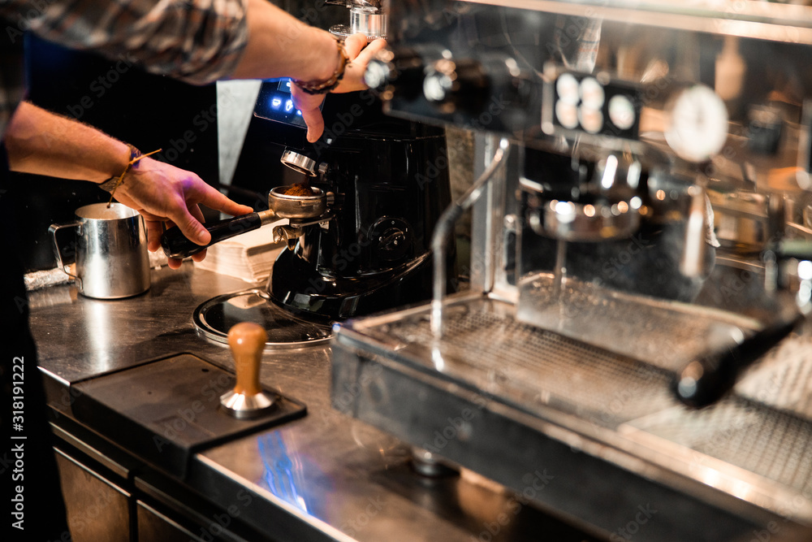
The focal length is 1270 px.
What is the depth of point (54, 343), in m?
1.353
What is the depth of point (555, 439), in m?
0.927
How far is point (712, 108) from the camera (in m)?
0.901
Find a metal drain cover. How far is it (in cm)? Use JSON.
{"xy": [259, 314], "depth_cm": 142.1}
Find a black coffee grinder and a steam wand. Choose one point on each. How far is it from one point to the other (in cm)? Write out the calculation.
Black coffee grinder: pixel (360, 209), depth ≈ 135.5 cm
Steam wand: pixel (447, 230), depth ≈ 104.3 cm
Gap in the image plane ≈ 8.9 cm
Depth gap = 135.5 − 104.3 = 31.2 cm
Distance = √(gap in the image plane² + depth gap²) = √(8.9² + 31.2²) = 32.4 cm
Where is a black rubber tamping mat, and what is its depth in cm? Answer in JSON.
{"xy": [170, 410], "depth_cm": 118.6}
